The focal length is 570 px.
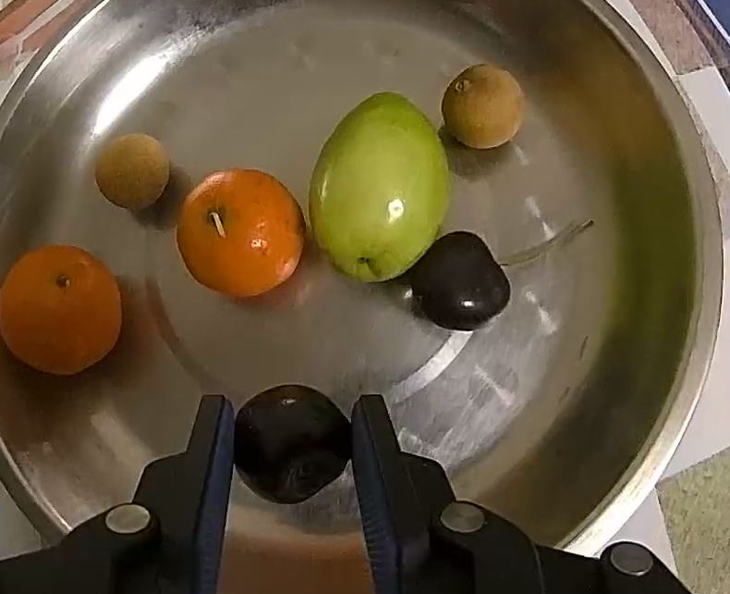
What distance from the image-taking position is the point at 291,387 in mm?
126

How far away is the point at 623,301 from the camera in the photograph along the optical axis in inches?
6.18

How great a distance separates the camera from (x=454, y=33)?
0.599 feet

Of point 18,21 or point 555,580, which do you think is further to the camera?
point 18,21

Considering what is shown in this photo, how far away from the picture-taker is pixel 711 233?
13.2cm

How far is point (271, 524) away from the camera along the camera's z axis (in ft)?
0.52

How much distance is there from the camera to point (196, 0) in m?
0.18

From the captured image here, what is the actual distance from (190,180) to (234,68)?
4.6cm

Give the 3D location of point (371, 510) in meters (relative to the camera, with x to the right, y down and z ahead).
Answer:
(0.002, 0.037, 0.094)

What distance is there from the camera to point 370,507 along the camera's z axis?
0.10 m

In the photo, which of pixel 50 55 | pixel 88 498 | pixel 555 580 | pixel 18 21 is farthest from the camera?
pixel 18 21

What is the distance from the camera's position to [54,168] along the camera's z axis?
0.582 ft

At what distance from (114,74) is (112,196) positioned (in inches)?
2.03

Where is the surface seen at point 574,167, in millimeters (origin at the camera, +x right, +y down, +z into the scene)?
(68, -40, 171)

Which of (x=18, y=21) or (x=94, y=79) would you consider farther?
(x=18, y=21)

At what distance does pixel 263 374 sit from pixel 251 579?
0.06 metres

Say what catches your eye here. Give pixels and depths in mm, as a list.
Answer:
- dark fruit (291,455): 116 mm

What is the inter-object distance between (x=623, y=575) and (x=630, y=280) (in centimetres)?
10.6
